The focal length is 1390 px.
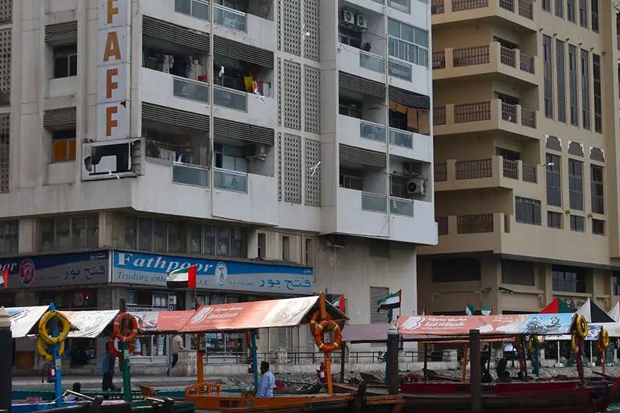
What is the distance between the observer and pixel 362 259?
2577 inches

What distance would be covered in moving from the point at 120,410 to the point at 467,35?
41.4 m

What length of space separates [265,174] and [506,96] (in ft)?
65.7

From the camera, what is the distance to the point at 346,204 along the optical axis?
6271 cm

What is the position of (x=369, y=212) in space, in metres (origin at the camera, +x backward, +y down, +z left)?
(-63.99, 0.28, -2.72)

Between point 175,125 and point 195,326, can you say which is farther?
point 175,125

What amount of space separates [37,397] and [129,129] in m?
12.6

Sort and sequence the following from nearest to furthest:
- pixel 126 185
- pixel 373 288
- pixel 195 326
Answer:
pixel 195 326
pixel 126 185
pixel 373 288

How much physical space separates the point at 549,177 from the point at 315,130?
1878 cm

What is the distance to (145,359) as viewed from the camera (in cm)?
5415

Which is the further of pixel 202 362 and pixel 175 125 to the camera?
pixel 175 125

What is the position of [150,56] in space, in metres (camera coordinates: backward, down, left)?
(-55.57, -5.94, 6.26)

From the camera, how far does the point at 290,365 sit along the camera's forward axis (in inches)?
2310

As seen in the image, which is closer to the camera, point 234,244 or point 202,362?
point 202,362

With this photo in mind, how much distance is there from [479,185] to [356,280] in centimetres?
1051

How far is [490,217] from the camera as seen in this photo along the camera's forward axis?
71.9 meters

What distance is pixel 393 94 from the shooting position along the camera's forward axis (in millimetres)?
66578

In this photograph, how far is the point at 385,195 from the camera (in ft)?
213

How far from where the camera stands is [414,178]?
68.1m

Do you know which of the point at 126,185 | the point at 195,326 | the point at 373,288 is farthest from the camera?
the point at 373,288

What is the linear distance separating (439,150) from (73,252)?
86.8ft

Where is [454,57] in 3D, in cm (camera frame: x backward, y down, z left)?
(-7309, -794, -763)

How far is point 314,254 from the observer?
2466 inches
